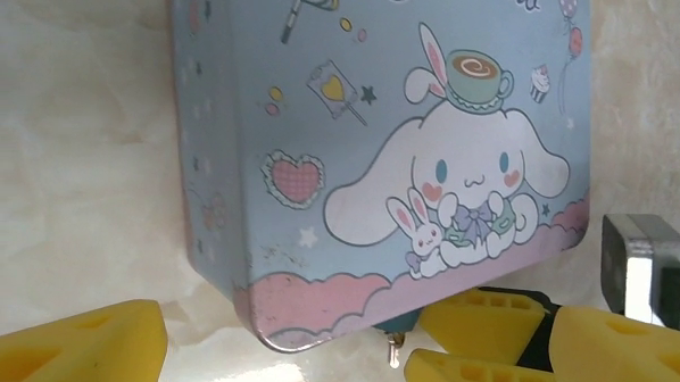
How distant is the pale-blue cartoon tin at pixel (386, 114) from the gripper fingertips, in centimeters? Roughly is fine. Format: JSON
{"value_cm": 7}
